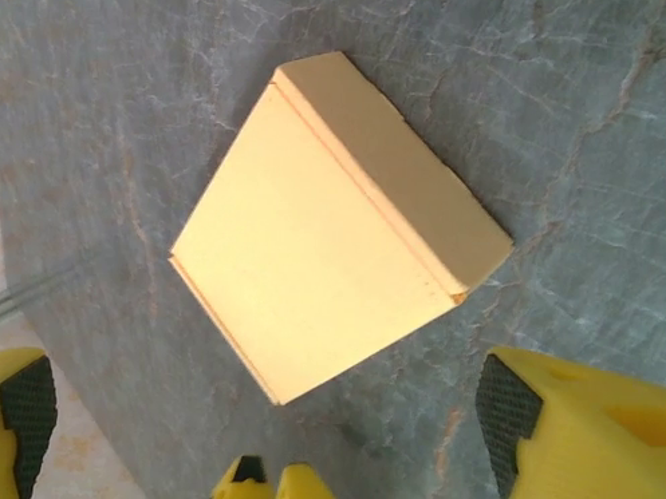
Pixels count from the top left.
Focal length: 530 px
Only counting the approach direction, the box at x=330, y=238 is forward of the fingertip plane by 10cm.
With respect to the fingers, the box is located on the right.
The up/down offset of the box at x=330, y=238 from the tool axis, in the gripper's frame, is 4cm down.
